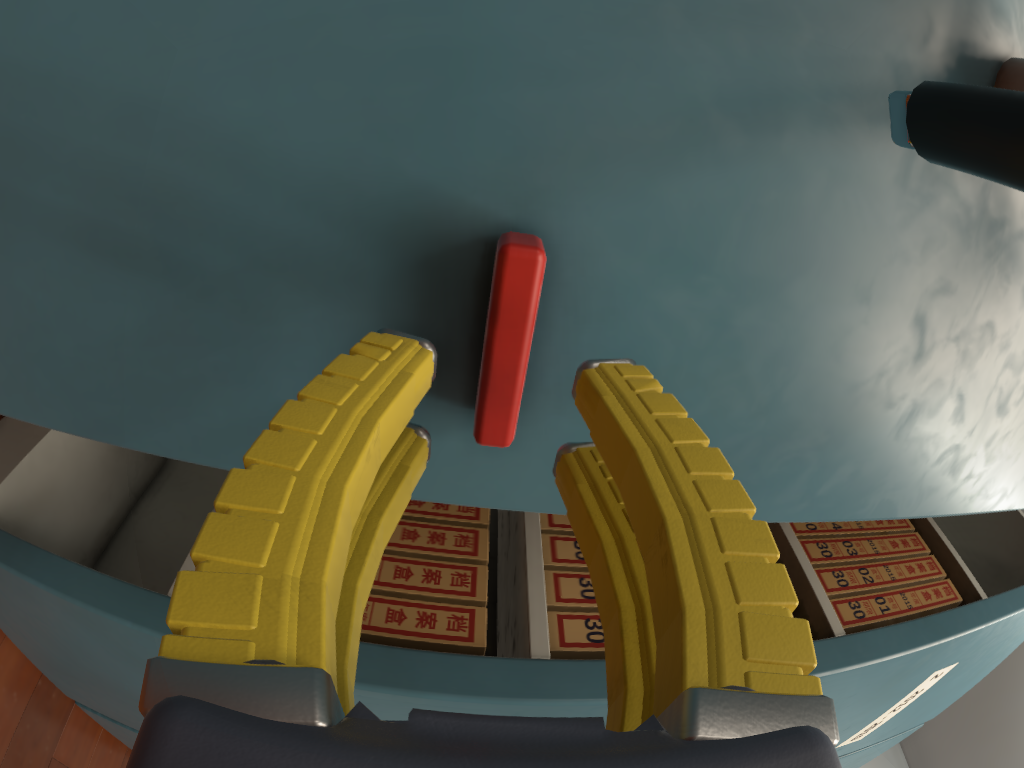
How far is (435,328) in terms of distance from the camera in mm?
190

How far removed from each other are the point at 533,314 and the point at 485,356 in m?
0.023

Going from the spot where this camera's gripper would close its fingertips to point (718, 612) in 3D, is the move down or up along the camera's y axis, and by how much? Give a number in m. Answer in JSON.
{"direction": "down", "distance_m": 0.026}

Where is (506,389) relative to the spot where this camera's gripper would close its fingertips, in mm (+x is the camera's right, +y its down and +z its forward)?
(2, -8, 29)

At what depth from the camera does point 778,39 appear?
0.131 metres

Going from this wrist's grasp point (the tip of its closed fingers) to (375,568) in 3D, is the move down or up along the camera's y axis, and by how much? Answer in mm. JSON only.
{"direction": "down", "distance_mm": 35}

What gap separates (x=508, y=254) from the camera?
0.151 metres

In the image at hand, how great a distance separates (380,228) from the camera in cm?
16.9

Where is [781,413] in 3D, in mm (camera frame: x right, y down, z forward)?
(130, 14, 214)

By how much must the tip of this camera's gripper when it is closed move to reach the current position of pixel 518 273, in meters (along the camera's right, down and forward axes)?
(0.006, -0.045, 0.007)

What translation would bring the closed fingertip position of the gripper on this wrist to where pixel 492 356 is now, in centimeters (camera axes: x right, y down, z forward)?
(-0.3, -2.0, 2.3)

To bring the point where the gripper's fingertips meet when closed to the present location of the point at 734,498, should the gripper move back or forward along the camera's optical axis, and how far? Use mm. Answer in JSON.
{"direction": "back", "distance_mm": 55}

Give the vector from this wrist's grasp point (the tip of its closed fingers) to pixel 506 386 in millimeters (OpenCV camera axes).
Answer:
(2, -9, 28)

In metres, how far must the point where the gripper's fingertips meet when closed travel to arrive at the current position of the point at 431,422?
0.073

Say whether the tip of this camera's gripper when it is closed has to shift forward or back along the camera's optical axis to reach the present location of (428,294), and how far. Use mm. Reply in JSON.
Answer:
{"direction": "forward", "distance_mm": 36}

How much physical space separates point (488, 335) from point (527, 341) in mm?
13

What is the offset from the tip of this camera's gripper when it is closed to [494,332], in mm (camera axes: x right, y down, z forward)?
(-2, -28, 18)

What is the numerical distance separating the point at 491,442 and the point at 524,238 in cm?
7.7

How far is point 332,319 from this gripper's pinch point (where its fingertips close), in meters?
0.087

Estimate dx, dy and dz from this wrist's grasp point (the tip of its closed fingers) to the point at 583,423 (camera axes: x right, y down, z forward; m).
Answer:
(0.035, 0.007, 0.068)
